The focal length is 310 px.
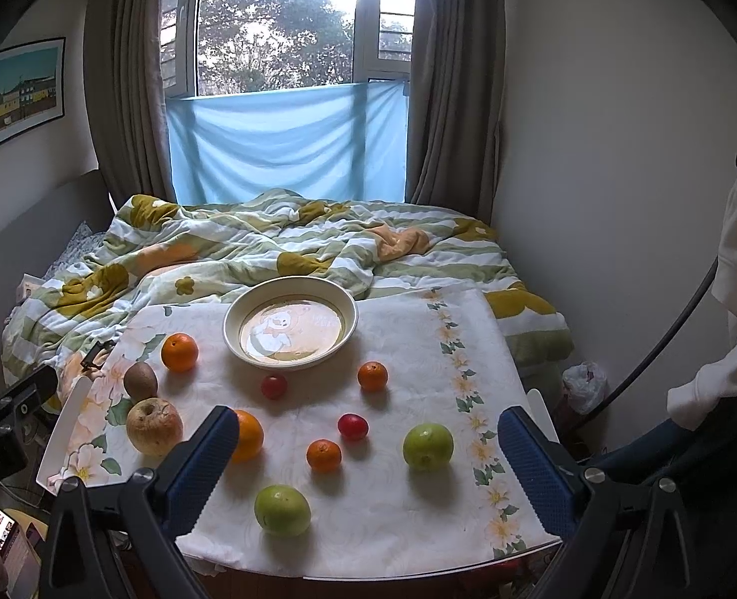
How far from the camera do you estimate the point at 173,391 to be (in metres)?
0.35

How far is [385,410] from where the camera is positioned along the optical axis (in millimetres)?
349

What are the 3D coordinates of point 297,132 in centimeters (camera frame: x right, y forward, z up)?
(-36.5, 140.0, 87.4)

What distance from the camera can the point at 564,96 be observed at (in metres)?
0.71

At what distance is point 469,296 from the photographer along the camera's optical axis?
0.52 metres

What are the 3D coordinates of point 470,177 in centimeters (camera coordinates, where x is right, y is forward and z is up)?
(51.7, 141.5, 62.9)

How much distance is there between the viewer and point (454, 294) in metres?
0.53

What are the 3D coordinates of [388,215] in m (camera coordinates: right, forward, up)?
(0.087, 1.278, 0.361)

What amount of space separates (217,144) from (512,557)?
187.1 cm

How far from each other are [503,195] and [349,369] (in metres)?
1.25

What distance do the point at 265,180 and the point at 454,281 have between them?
1190 millimetres

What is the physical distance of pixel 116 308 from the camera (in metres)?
0.77

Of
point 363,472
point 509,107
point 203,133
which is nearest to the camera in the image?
point 363,472

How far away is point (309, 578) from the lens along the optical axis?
0.609ft

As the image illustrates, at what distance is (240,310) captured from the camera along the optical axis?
0.46 m

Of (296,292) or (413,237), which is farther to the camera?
(413,237)

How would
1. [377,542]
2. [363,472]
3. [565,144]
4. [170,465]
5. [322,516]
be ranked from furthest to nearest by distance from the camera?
[565,144] > [363,472] > [322,516] > [377,542] > [170,465]

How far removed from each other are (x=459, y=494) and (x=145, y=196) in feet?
4.77

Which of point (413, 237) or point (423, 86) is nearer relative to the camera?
point (413, 237)

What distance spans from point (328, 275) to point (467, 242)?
58.3cm

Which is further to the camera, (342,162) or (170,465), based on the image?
(342,162)

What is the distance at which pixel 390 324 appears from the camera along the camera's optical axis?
18.66 inches

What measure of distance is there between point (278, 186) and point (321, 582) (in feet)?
5.51
